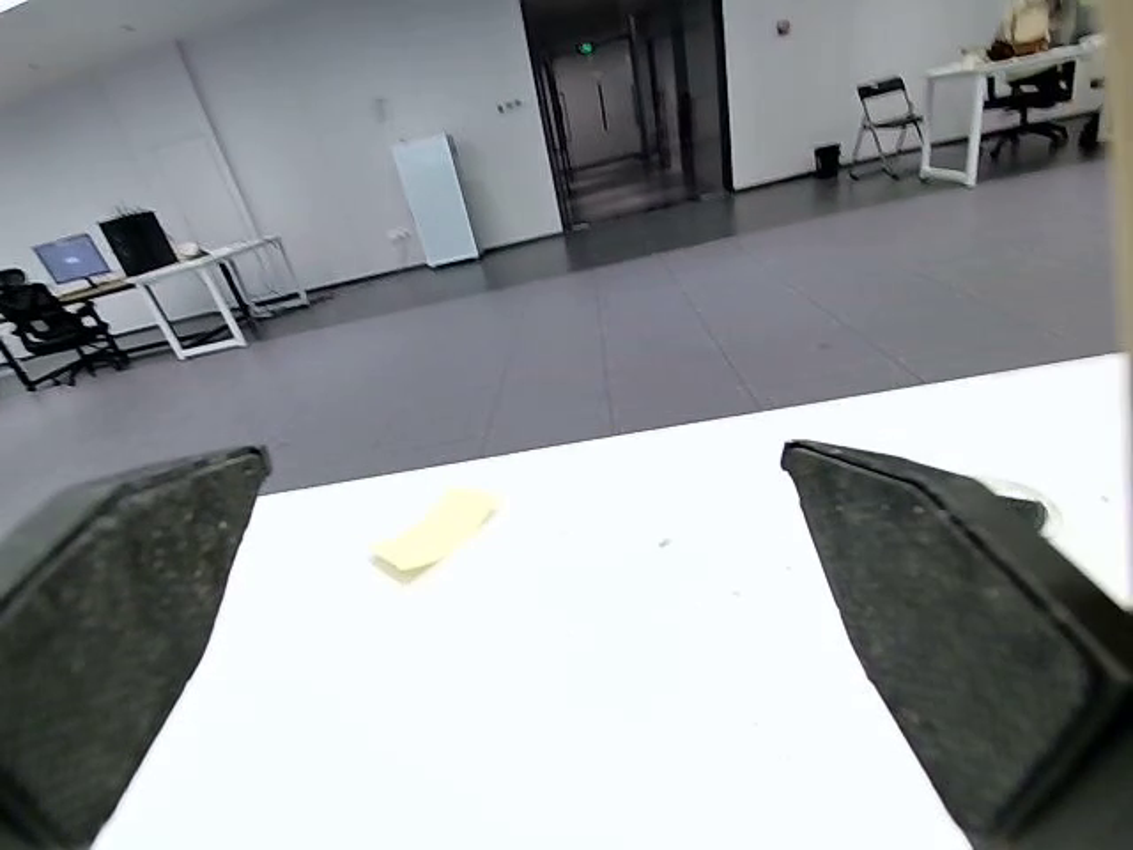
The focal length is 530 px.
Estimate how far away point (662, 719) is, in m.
0.232
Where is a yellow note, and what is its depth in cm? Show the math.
Pixel: (462, 512)
Endpoints: (386, 569), (487, 494)
Size in the image = √((487 - 386)² + (569 - 494)²) = 126 px
True size ≈ 9.4 cm
Depth = focal length · true size / size in the image = 530 · 9.4 / 126 = 39.5 cm
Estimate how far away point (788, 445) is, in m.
0.095
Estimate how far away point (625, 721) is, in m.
0.235
